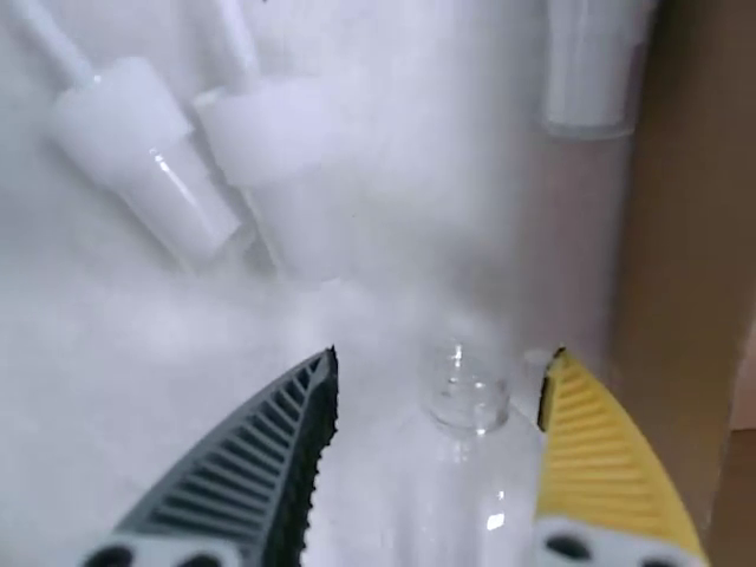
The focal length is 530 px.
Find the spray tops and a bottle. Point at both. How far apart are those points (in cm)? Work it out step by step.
Spray tops: pixel (143, 165), depth ≈ 10.2 cm
Bottle: pixel (473, 474), depth ≈ 16.2 cm
Offset across the image ≈ 10.8 cm
Depth offset = 16.2 - 10.2 = 6.0 cm
Distance = sqrt(offset across the image^2 + depth offset^2) = sqrt(10.8^2 + 6.0^2) = 12.4 cm
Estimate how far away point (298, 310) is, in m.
0.137
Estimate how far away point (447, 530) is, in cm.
17.1
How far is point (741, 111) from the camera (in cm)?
7.9
